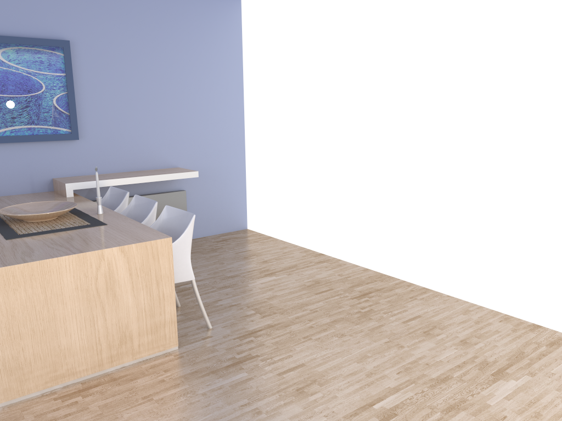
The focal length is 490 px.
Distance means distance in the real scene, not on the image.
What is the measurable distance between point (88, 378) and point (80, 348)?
7.4 inches

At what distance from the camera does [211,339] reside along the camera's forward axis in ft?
10.3

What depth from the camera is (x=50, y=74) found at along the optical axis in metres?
4.39

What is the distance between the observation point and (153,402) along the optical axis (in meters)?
2.47

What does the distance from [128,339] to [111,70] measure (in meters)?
3.00

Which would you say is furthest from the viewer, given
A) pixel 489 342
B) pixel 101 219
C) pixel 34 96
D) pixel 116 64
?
pixel 116 64

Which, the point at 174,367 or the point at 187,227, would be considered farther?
the point at 187,227

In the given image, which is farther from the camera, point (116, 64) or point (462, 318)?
point (116, 64)

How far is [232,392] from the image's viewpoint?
8.35 ft

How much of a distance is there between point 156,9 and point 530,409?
4.69 meters

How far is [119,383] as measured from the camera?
2642 millimetres

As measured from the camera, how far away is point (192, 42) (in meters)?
5.25

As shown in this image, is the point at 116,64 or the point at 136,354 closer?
the point at 136,354

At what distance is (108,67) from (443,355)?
13.0 ft

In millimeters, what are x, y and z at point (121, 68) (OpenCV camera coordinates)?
(-1584, -1410, 4836)

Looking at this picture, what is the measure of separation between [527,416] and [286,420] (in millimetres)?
1150

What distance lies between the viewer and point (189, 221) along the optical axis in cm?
329

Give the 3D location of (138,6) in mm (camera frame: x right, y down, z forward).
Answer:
(-1422, -2034, 4842)

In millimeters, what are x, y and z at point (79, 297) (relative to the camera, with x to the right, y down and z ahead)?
(-1076, 465, 2602)

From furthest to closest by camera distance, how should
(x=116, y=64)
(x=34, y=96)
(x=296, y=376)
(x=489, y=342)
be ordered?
(x=116, y=64)
(x=34, y=96)
(x=489, y=342)
(x=296, y=376)

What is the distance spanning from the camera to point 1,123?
13.9ft

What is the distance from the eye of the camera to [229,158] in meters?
5.75

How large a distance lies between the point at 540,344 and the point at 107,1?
4.63 metres
